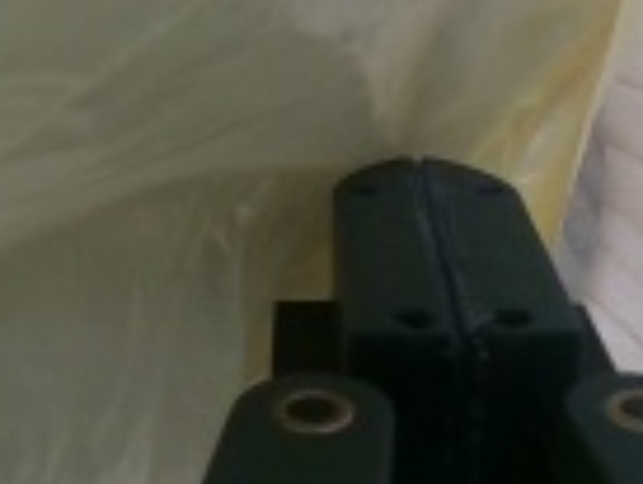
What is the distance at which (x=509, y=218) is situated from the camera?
0.11m

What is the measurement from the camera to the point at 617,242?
21.3cm

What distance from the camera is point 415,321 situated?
0.09 m

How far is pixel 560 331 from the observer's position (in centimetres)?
8.1

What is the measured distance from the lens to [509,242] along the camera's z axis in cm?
9.7

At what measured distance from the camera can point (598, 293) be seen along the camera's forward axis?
0.699ft
